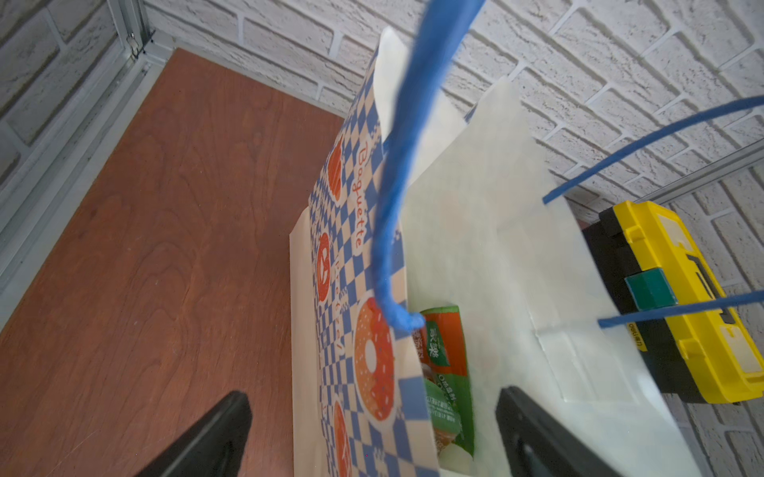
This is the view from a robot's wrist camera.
Question: Robot, how far forward along the tool axis is the bagged packet at (448, 371) from your fingertips?
A: 12.3 cm
B: 19.4 cm
Answer: A

Question: Tell me which way, left or right, the TCP should go for the bagged packet at (448, 371).
A: right
B: left
Answer: A

